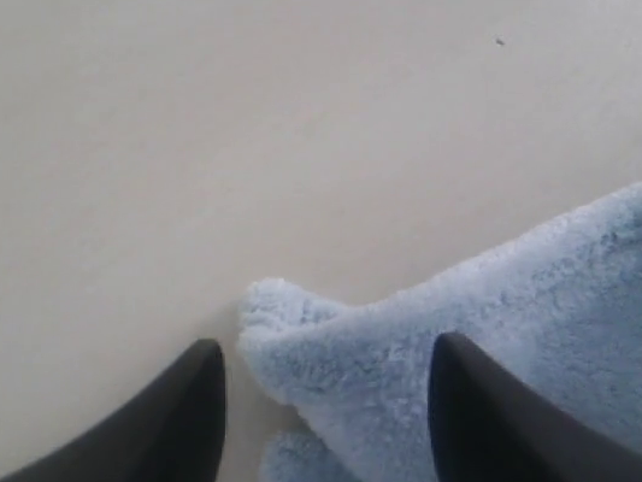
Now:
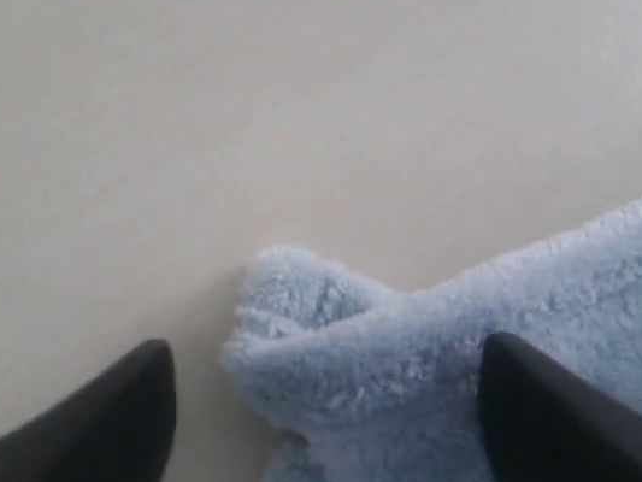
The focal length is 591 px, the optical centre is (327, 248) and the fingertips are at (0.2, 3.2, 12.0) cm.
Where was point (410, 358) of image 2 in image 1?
[390, 346]
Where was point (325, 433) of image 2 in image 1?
[319, 406]
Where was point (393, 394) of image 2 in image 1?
[374, 375]
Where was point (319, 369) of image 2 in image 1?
[315, 356]
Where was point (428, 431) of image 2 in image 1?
[397, 406]
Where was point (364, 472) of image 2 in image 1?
[350, 437]
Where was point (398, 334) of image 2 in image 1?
[381, 326]
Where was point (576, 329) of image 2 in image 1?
[520, 321]
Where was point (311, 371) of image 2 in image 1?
[309, 357]
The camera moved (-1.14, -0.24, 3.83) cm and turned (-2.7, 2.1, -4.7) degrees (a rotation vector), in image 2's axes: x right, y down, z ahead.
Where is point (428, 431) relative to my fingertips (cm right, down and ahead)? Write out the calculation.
In image 1: (397, 406)
Lens distortion: small
With the camera's turn undone = (397, 406) rotated by (2.7, -2.1, 4.7) degrees = (363, 380)
Parallax in x = 363 - 428 = -65 px
Pixels from centre = 363 - 327 = 36 px
Depth = (focal length * move right - pixels from centre * move ahead) / parallax = (591 * (-1.14) - 36 * 3.83) / (-65) = (-673.74 - 137.88) / (-65) = -811.62 / (-65) = 12.5 cm
Right of the camera = (x - centre x) * depth / focal length = (428 - 327) * 12.5 / 591 = 2.1 cm
Down from the camera = (y - centre y) * depth / focal length = (431 - 248) * 12.5 / 591 = 3.9 cm
From the fingertips = (right, down, depth) - fingertips = (2.1, 3.9, 12.5) - (0.2, 3.2, 12.0) = (1.9, 0.7, 0.5) cm
Would closing now pinch that exact spot? yes
